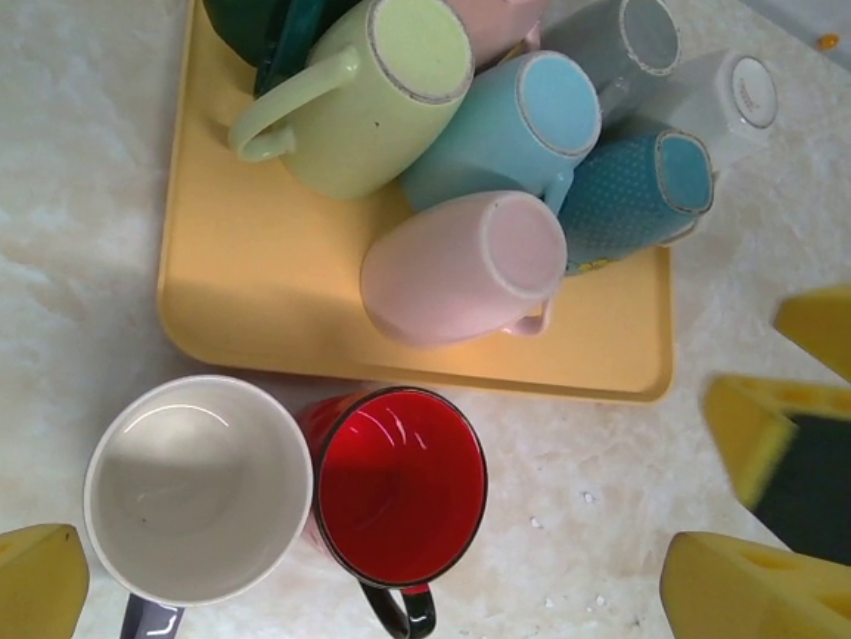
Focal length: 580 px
[request] Tap the white-lined mug at (x=198, y=490) on its right side, camera view. Does the white-lined mug at (x=198, y=490) end up farther or closer, relative to the green mug at (x=366, y=98)?
[reply] farther
[request] Is the ceramic pink mug at (x=466, y=269) in the direction the gripper goes when it moves left in the camera image?
[reply] no
[request] In the camera image, with column numbers increasing leftward, does the ceramic pink mug at (x=466, y=269) have a larger or smaller column number than the gripper?
[reply] smaller
[request] Always grabbing the leftmost remaining item in view, which of the glossy glazed red mug at (x=397, y=490) or the white-lined mug at (x=198, y=490) gets picked second?
[reply] the glossy glazed red mug
